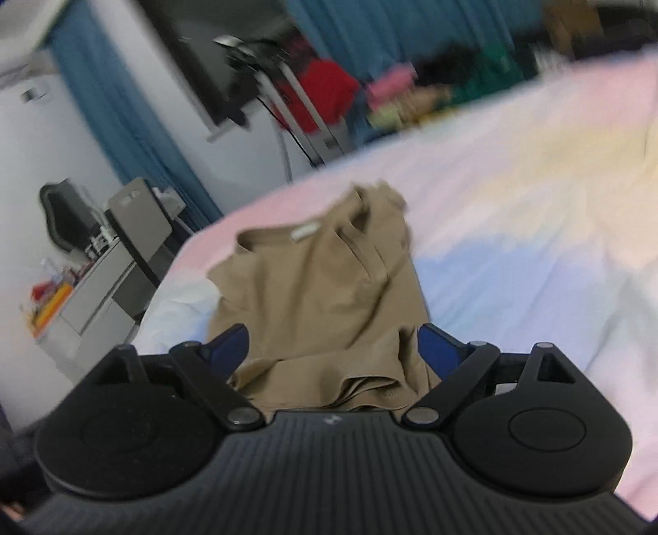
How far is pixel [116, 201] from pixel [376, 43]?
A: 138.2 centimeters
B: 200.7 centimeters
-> A
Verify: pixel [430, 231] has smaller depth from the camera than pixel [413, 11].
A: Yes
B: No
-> A
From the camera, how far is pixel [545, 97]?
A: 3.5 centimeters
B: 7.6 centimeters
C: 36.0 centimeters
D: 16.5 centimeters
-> C
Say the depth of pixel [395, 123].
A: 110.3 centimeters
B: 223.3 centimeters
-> A
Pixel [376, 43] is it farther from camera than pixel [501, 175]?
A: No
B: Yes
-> B
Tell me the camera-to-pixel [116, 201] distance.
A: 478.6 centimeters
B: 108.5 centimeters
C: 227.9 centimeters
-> B
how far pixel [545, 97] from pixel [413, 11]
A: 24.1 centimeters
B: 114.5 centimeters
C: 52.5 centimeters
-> B
